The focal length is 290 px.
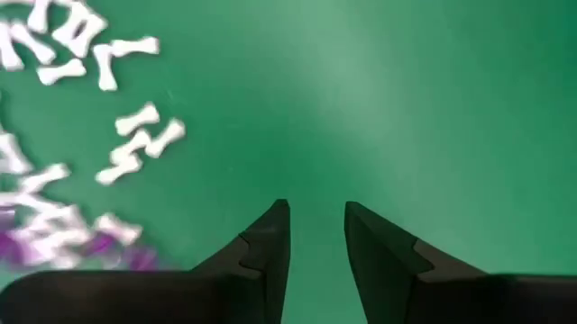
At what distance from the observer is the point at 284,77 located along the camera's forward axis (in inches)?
6.54

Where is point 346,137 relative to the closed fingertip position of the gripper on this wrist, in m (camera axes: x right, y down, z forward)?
(0.022, -0.034, 0.062)

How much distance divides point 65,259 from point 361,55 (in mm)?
212

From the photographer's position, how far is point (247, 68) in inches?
6.51

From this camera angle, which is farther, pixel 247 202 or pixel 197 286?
pixel 247 202

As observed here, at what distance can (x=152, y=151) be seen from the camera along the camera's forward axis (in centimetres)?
16.8

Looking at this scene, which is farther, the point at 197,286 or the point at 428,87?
the point at 428,87

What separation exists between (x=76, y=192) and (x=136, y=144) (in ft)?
0.157

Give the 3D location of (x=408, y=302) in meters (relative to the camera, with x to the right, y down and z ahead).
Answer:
(0.028, 0.033, 0.068)

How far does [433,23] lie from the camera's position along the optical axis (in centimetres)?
16.4

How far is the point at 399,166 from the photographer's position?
0.568ft

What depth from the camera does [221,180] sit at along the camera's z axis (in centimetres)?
17.2

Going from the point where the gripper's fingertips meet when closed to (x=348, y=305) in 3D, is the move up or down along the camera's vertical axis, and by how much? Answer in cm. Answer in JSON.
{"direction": "down", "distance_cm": 7.2}

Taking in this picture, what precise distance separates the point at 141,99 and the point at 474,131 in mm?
195

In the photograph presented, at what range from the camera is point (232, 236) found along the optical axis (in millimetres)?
176

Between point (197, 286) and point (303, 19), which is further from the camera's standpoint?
point (303, 19)

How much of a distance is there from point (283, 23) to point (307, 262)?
14.1 centimetres

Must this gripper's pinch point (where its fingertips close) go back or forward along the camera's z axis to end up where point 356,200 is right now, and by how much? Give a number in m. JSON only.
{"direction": "forward", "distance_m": 0.066}

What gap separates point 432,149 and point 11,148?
0.243m

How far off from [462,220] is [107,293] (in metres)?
0.193

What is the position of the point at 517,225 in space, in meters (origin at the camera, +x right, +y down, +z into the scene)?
(0.140, 0.039, 0.178)

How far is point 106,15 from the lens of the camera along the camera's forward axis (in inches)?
6.30

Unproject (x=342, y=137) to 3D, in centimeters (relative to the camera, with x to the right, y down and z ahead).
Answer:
(3.0, -1.5, 17.1)

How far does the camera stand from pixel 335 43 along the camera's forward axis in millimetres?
164

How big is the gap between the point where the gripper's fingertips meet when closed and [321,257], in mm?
81
